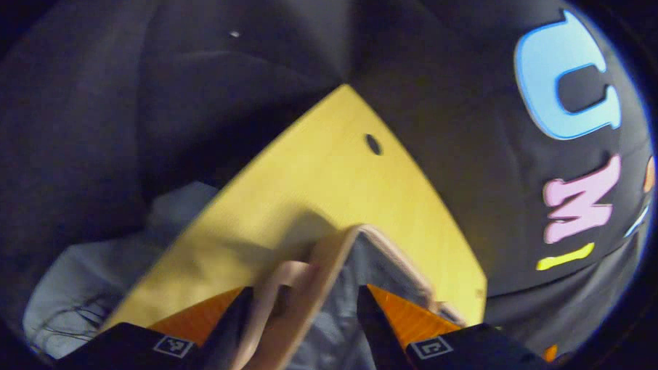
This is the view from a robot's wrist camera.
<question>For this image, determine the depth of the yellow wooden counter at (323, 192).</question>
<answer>36.0 centimetres</answer>
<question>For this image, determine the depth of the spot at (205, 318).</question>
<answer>8.1 centimetres</answer>
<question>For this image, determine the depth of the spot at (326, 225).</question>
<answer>33.8 centimetres</answer>
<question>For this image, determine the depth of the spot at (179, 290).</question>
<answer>17.1 centimetres</answer>
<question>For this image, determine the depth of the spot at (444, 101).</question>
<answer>42.7 centimetres</answer>
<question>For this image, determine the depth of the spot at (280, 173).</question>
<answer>31.9 centimetres</answer>
